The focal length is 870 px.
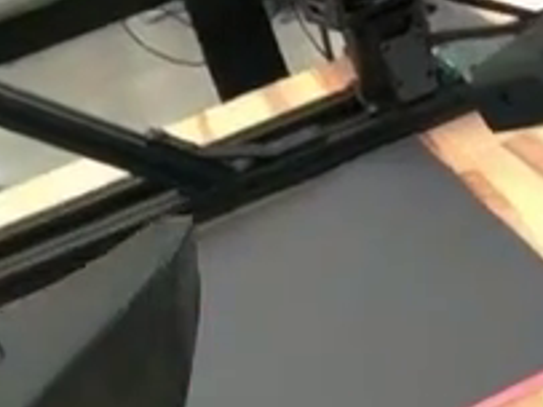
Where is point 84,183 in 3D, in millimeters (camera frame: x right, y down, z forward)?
(-138, -17, 670)

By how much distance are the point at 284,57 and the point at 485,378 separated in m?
0.62

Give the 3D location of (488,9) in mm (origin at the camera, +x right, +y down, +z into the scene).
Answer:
(146, -131, 565)

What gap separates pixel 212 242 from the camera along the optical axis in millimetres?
518

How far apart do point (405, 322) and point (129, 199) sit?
0.24 meters

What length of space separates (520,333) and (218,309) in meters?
0.16

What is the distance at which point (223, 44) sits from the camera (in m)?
0.90

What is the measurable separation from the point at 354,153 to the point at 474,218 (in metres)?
0.12

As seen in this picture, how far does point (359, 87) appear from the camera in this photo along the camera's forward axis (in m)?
0.56

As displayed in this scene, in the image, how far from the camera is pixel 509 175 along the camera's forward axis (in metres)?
0.47

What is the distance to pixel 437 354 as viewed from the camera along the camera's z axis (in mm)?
369

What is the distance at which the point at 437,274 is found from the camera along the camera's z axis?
16.35 inches

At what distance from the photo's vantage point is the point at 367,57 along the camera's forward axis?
1.774ft

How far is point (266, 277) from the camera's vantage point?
468 millimetres

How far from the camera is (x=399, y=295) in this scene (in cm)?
41.2

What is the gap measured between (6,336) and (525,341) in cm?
31.3

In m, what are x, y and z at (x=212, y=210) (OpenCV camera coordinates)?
(-0.034, 0.003, 0.540)

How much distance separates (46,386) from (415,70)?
0.50 metres
